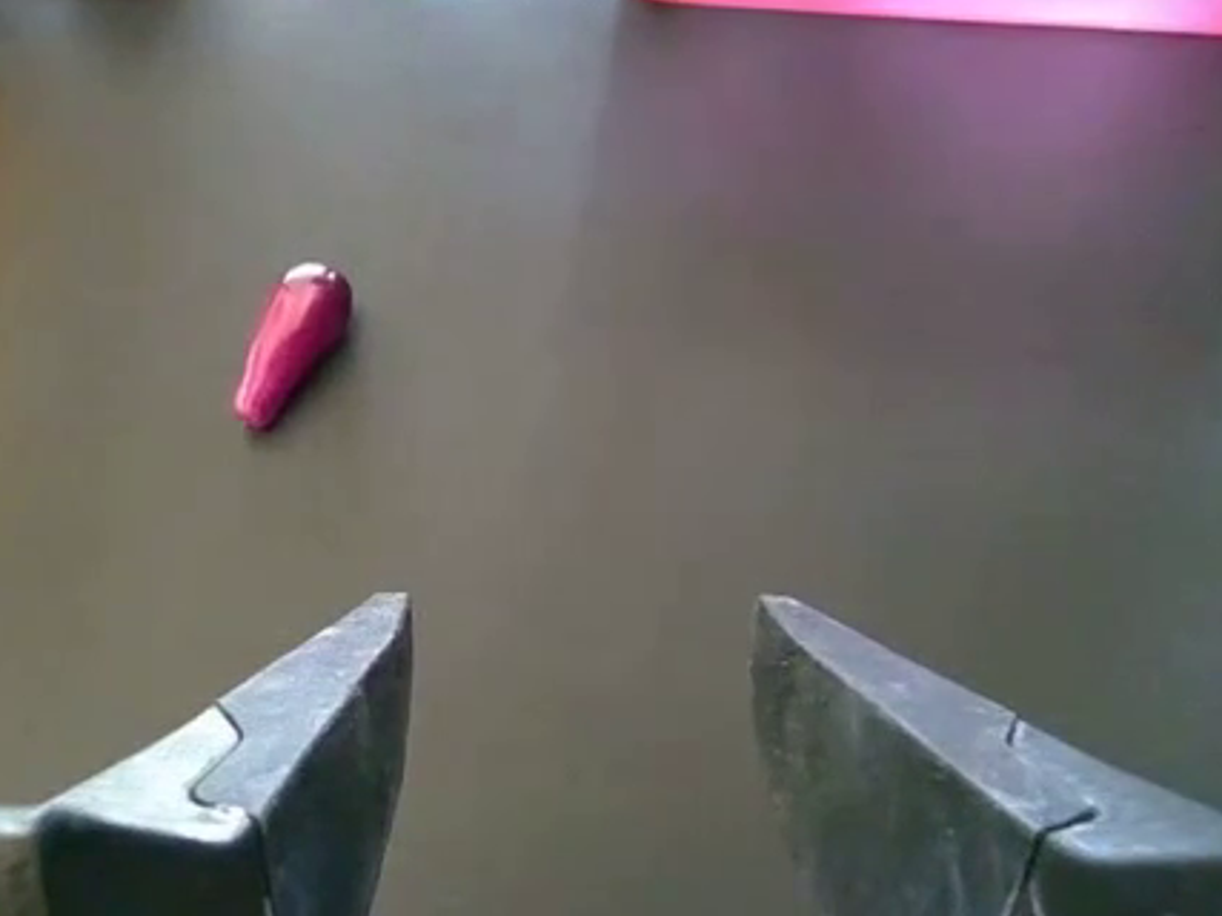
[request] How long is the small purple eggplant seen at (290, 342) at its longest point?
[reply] Roughly 57 mm.
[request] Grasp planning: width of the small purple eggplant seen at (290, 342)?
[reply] Roughly 23 mm.
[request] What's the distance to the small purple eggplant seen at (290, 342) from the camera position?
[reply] Roughly 293 mm.
